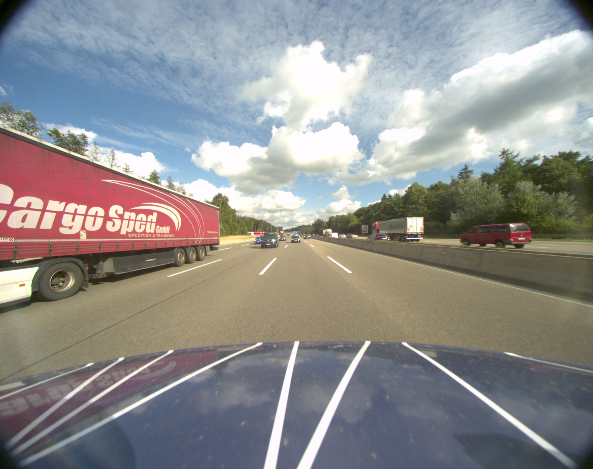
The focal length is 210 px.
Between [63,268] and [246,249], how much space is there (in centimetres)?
1892

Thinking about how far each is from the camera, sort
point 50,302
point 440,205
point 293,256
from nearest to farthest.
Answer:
point 50,302, point 293,256, point 440,205

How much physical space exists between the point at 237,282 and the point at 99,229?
4591 mm

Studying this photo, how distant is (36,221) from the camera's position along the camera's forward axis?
5028mm

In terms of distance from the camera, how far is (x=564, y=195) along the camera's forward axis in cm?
3021

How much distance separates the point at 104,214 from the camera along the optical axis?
268 inches

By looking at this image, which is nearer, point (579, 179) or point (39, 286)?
point (39, 286)

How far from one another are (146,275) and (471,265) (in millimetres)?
13536

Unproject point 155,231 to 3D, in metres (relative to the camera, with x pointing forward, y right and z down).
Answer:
(9.30, -6.22, -0.12)

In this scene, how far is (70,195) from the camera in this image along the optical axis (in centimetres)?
586

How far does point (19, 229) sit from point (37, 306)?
222 centimetres

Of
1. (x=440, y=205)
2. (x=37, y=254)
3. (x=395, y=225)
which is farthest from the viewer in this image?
(x=440, y=205)

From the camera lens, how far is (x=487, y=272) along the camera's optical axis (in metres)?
7.00

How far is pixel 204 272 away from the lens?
9.95 metres

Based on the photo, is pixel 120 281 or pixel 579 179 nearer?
pixel 120 281

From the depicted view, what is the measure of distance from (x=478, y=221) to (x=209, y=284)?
1956 inches

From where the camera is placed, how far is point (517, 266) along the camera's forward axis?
6.16 m

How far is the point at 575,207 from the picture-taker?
108 feet

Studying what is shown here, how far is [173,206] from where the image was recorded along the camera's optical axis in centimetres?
1070

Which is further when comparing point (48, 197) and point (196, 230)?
point (196, 230)

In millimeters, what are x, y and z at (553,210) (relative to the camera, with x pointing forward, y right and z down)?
(30420, 37420, -3381)

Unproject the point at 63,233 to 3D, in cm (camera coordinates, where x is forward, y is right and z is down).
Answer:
(561, -622, -2)

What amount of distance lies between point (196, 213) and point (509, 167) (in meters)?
64.1
